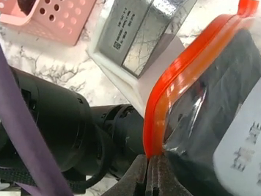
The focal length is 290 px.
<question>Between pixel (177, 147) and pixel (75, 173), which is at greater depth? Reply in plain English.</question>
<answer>Pixel (75, 173) is the farther one.</answer>
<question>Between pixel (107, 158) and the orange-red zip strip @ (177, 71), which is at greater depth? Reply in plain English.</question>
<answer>Pixel (107, 158) is the farther one.</answer>
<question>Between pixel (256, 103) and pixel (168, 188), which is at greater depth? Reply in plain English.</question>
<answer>Pixel (256, 103) is the farther one.</answer>
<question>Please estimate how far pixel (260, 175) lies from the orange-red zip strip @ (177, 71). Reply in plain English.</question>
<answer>Best guess: 0.058 meters.</answer>
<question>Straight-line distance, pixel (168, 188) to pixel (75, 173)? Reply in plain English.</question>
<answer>Around 0.150 meters, point to point.</answer>
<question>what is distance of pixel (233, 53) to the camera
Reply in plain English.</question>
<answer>Pixel (233, 53) sits about 0.131 meters away.</answer>
